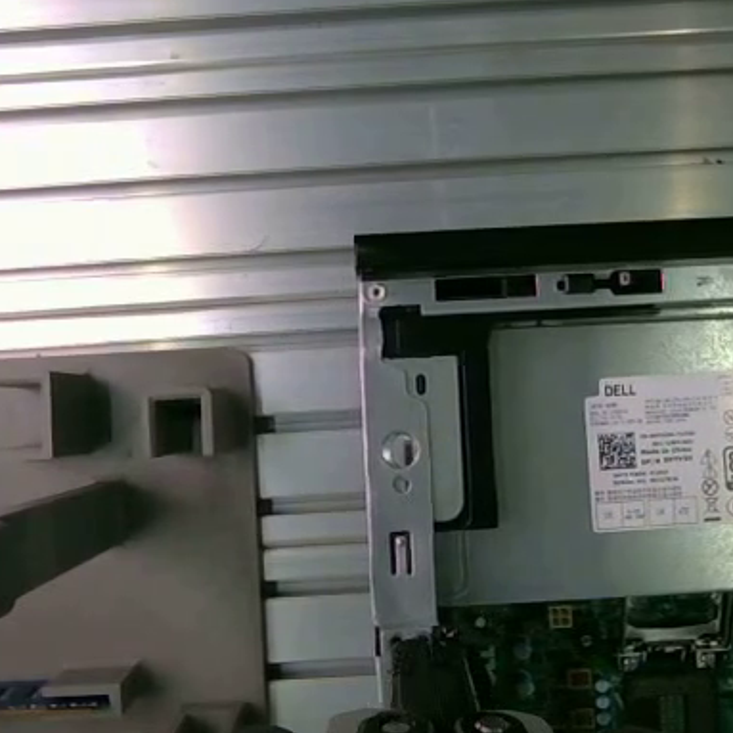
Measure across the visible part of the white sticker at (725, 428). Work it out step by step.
Real span: about 4.1 cm
Edge pixels: (722, 373), (731, 520)
Span in pixels = sqrt((731 - 722)^2 + (520 - 373)^2) = 147 px
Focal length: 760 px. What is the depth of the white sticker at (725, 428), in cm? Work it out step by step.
Distance from the camera = focal length * real span / span in pixels = 760 * 4.1 / 147 = 21.2 cm
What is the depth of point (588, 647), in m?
0.346
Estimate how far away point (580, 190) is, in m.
0.373
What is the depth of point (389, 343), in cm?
19.9
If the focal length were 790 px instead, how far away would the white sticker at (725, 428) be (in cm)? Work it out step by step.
Distance from the camera = focal length * real span / span in pixels = 790 * 4.1 / 147 = 22.0 cm
